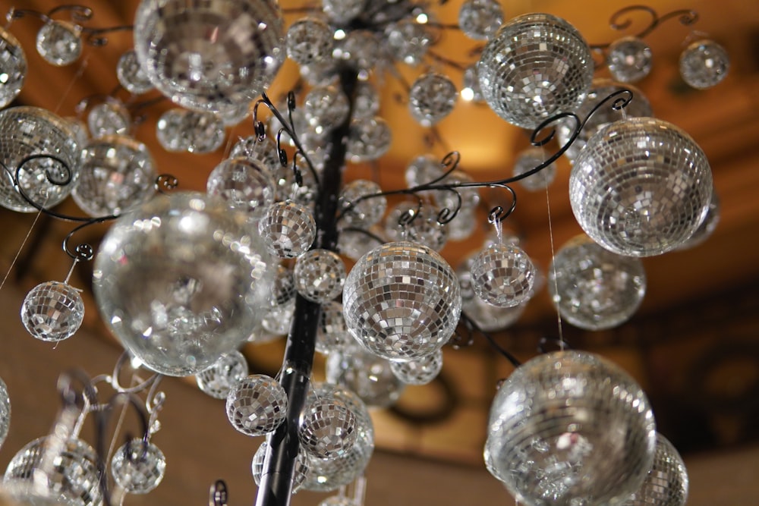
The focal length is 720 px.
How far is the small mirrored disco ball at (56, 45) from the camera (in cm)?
214.8
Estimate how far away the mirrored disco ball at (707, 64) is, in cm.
230.1
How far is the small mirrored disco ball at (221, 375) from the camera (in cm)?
191.4
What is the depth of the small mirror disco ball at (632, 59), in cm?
220.5
